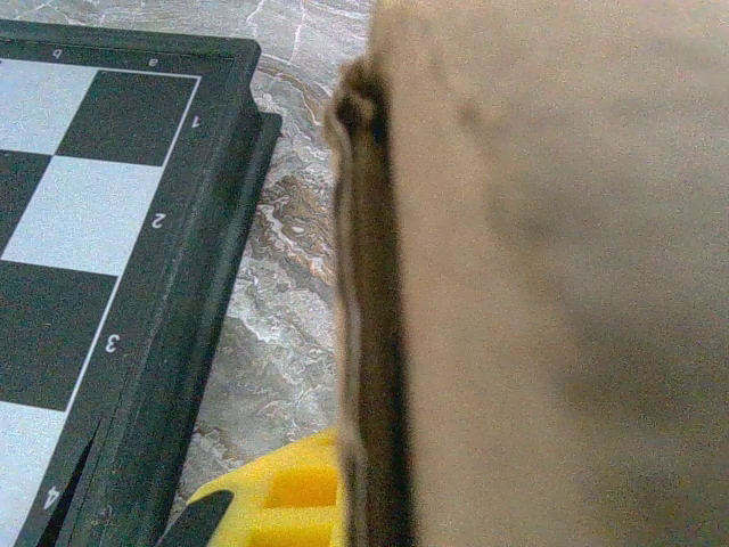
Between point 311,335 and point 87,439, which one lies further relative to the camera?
point 311,335

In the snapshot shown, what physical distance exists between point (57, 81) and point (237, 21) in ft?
0.339

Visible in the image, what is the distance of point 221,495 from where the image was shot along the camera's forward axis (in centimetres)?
6.2

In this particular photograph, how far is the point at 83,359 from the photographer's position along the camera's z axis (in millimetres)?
124

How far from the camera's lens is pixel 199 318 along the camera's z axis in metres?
0.154

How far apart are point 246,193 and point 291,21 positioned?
0.367 feet

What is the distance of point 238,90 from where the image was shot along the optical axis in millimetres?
160

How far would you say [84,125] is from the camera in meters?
0.156

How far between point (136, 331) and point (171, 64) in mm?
103

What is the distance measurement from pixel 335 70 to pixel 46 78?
0.119 meters

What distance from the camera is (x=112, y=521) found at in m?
0.117

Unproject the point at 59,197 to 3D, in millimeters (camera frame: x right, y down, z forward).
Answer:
(-102, -25, 145)

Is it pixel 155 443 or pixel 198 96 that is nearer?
pixel 155 443

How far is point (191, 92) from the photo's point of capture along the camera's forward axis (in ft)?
0.525

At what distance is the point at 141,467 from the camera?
0.128m

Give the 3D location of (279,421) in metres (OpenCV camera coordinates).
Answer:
(-0.031, 0.051, 0.155)

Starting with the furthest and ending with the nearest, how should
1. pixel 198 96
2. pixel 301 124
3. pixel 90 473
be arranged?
pixel 301 124
pixel 198 96
pixel 90 473
